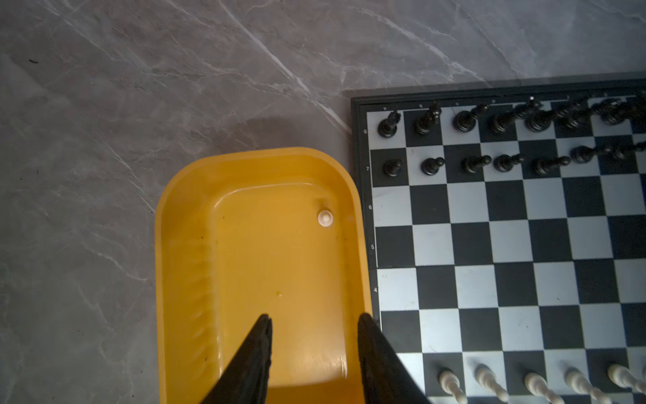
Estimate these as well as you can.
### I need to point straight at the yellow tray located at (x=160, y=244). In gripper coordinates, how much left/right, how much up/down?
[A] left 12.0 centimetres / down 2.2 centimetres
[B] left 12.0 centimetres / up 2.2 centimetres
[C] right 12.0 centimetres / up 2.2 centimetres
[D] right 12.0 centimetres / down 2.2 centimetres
A

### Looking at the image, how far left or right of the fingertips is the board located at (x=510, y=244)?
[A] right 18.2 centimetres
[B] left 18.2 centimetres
A

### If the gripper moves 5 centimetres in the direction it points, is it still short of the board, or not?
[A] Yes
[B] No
A

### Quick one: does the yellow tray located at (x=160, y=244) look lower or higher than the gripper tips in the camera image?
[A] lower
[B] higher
B

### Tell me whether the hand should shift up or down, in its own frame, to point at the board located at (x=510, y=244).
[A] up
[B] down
B

